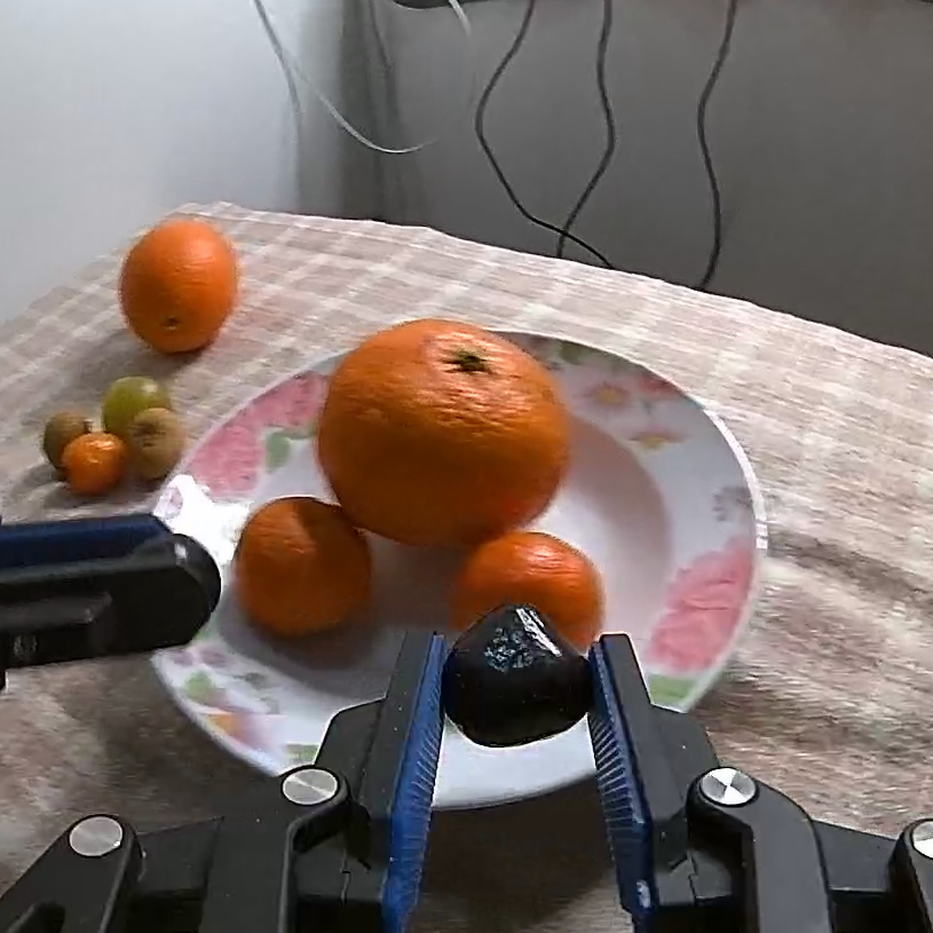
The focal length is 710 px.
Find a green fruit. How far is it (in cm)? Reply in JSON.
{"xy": [132, 394], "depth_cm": 26.7}
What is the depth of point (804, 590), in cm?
20.1
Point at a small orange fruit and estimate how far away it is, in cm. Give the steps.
Position in the image: (303, 560)
Edge pixels: (301, 497), (301, 635)
Span in pixels = 635 − 497 = 138 px
Actual span ≈ 3.7 cm
Distance = focal length × actual span / span in pixels = 710 × 3.7 / 138 = 19.0 cm
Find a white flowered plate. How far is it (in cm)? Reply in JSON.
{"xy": [659, 498], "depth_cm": 20.8}
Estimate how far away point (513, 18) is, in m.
0.526
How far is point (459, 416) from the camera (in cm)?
17.4
